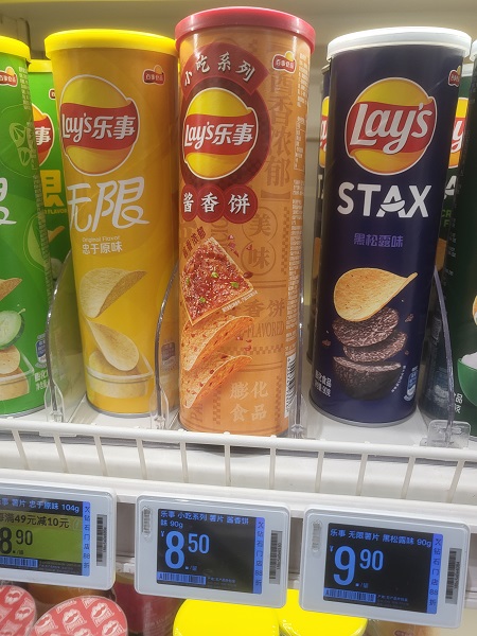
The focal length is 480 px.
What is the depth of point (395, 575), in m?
0.256
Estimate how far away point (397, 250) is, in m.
0.279
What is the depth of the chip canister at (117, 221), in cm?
32.7
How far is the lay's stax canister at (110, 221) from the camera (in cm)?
32.7
